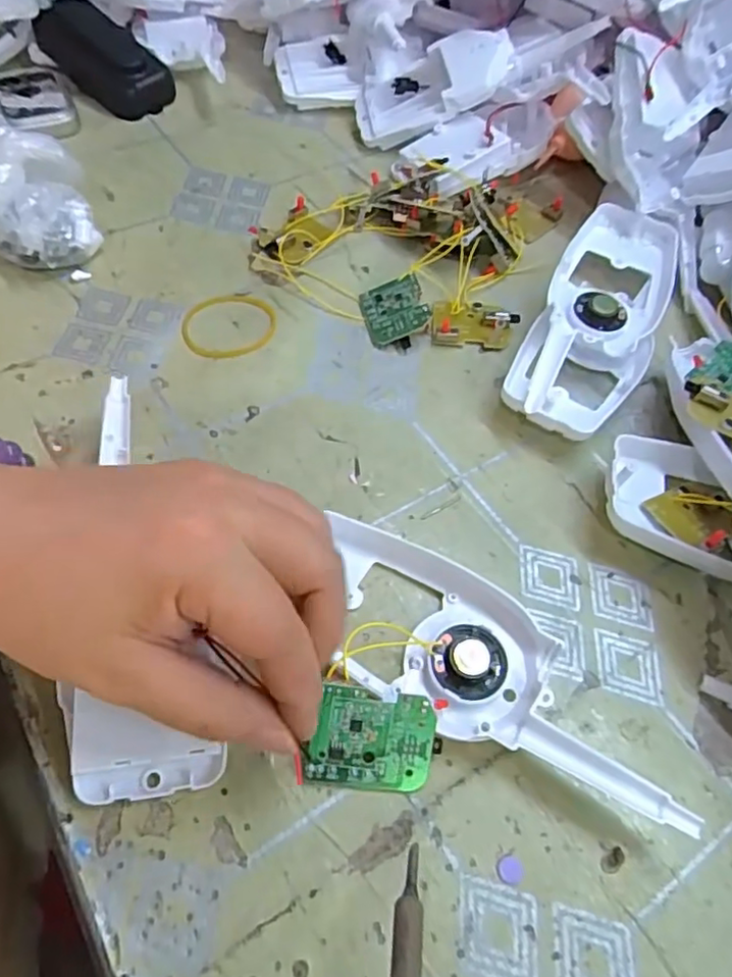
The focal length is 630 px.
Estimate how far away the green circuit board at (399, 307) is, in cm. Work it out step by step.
Edge pixels: (367, 330), (428, 305)
Real span ≈ 3.6 cm
Apparent span = √((428 − 367)² + (330 − 305)²) = 66 px
Depth = focal length × real span ÷ apparent span = 630 × 3.6 ÷ 66 = 34.4 cm
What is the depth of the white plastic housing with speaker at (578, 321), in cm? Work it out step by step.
Edge pixels: (650, 216), (550, 432)
Real span ≈ 12.9 cm
Apparent span = √((650 − 550)² + (432 − 216)²) = 238 px
Depth = focal length × real span ÷ apparent span = 630 × 12.9 ÷ 238 = 34.1 cm
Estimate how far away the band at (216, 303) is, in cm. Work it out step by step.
Edge pixels: (181, 332), (276, 321)
Real span ≈ 5.1 cm
Apparent span = √((276 − 181)² + (332 − 321)²) = 96 px
Depth = focal length × real span ÷ apparent span = 630 × 5.1 ÷ 96 = 33.5 cm
